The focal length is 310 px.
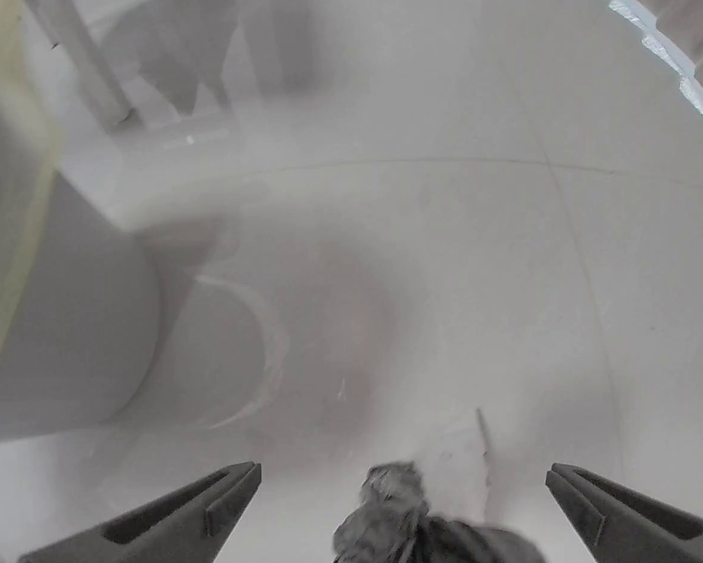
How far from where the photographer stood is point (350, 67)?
353 millimetres

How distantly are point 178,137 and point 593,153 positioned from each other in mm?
507

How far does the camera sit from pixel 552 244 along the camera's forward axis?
27.8cm

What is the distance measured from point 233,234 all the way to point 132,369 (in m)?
0.14

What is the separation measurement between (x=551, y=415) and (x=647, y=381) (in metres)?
0.14

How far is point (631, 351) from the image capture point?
9.48 inches

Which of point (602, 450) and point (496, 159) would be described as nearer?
point (602, 450)

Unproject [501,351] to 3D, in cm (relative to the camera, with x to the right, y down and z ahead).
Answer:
(13.0, 6.0, 24.4)

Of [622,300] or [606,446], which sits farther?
[622,300]

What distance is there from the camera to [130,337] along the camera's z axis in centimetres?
20.6

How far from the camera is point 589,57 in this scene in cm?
40.8

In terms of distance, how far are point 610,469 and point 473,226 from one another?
0.28 meters

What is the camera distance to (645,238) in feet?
0.93

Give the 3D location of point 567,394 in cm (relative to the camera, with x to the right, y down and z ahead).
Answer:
(19.7, 10.1, 23.0)

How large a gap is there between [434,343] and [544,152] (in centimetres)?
27.2

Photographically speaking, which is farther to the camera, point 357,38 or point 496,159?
point 357,38

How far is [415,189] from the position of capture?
11.57 inches

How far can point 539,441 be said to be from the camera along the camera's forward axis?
0.712 ft

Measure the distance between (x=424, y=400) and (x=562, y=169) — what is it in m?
0.31

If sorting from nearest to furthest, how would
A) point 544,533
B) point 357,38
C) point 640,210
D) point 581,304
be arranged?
point 544,533 → point 581,304 → point 640,210 → point 357,38

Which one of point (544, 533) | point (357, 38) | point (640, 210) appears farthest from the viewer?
point (357, 38)

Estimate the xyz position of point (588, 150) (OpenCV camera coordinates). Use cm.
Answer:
(30.2, -18.4, 32.4)

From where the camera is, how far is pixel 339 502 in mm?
206
